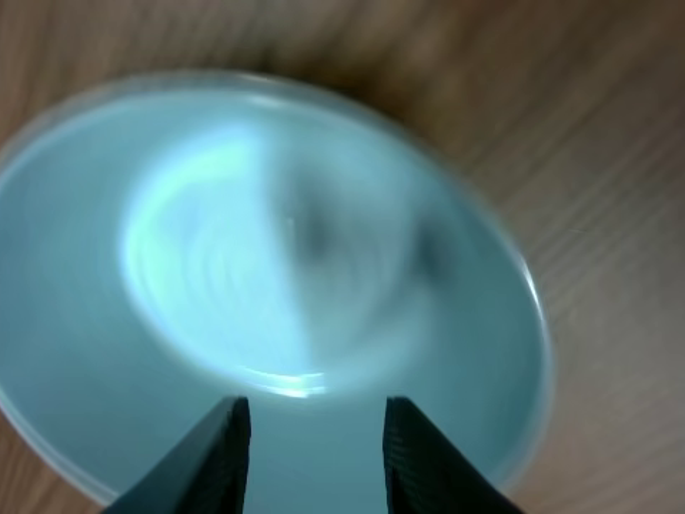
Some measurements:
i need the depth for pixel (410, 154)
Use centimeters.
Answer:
About 11.3 cm
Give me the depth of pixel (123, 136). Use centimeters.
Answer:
About 11.2 cm
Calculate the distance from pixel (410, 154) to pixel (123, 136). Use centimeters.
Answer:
About 7.1 cm
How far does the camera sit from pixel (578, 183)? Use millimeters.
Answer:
About 115 mm
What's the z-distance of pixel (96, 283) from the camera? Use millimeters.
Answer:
About 129 mm
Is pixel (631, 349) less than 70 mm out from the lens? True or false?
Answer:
False
